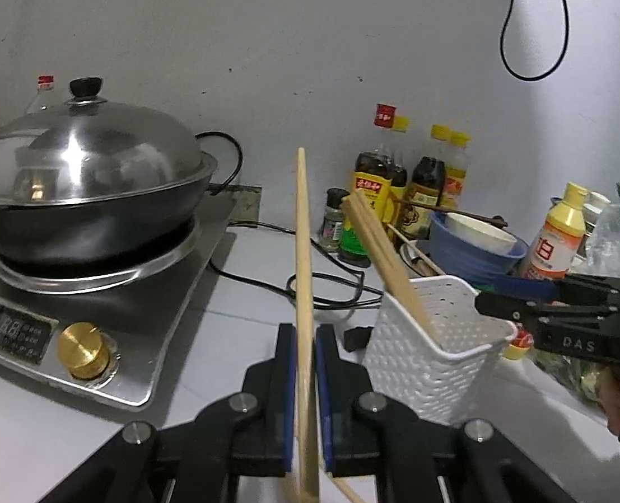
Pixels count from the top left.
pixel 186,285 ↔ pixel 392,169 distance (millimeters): 354
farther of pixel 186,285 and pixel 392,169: pixel 392,169
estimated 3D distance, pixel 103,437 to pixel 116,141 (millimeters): 271
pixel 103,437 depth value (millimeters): 225
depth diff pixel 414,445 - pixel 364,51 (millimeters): -467
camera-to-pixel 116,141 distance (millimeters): 278
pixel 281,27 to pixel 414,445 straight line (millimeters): 621
